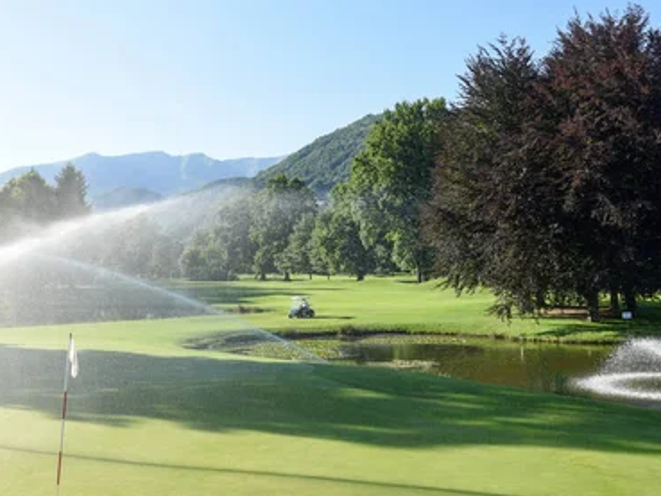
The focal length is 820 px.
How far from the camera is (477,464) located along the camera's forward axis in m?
12.8

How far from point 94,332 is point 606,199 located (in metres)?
28.1

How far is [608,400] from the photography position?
25.8 meters

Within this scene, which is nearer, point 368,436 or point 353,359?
point 368,436

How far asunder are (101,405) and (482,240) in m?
31.9

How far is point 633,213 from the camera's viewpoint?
1571 inches

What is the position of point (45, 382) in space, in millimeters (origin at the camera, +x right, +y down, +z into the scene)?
(-8132, 3835, 23105)

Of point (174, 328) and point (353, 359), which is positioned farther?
point (174, 328)

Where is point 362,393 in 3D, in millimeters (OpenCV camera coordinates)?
(799, 3605, 20194)

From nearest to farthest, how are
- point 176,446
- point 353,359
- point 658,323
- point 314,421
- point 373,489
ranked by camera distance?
point 373,489 → point 176,446 → point 314,421 → point 353,359 → point 658,323

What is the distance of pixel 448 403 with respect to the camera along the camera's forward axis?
19.2m

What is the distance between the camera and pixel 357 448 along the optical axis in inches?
553

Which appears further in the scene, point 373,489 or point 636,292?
point 636,292

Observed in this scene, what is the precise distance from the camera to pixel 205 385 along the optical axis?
21.2 meters

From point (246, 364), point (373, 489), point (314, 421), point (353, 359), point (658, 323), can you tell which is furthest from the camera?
point (658, 323)

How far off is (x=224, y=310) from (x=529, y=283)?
1363 inches

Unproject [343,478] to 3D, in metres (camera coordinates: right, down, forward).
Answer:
(0.18, 3.36, 11.77)

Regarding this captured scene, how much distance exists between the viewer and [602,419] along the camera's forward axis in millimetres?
17524

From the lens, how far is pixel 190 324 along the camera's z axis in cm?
5090

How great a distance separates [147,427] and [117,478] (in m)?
4.18

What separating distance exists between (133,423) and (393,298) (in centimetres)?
5756

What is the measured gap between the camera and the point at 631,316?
48655 millimetres

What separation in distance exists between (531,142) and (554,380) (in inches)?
631
